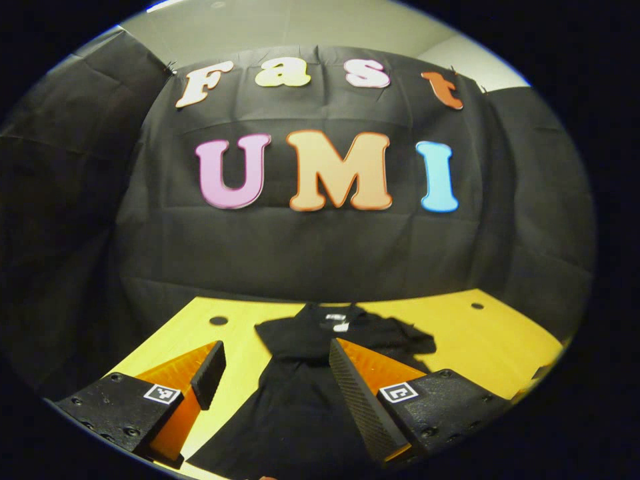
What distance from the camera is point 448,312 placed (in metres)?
0.52

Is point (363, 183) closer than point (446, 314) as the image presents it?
No

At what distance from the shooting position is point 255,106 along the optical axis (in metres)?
0.61

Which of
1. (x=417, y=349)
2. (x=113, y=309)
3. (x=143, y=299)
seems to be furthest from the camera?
(x=143, y=299)

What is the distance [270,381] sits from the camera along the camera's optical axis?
26.1 centimetres

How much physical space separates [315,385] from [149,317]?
80.9 centimetres

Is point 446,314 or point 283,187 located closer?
point 446,314

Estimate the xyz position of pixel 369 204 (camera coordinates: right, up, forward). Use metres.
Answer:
(0.162, 0.129, 0.665)

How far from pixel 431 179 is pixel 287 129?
53.2 centimetres

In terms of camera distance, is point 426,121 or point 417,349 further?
point 426,121

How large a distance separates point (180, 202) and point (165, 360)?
0.61 m

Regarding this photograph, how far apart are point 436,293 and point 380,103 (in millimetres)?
822

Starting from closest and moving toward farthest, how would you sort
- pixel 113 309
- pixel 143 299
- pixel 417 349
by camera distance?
pixel 417 349, pixel 113 309, pixel 143 299

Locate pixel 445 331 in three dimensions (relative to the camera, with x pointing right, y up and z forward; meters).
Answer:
(0.332, -0.254, 0.420)

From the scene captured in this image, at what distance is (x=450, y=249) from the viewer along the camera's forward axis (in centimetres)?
65.6

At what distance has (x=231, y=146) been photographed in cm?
62.9

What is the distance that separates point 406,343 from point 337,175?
56.0 cm

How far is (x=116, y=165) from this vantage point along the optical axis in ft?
1.56

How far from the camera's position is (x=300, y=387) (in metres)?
0.25

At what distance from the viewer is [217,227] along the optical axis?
2.140ft

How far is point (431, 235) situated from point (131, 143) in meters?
1.25

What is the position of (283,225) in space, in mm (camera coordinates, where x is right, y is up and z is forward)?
(-115, 54, 664)

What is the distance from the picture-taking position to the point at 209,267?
2.159ft
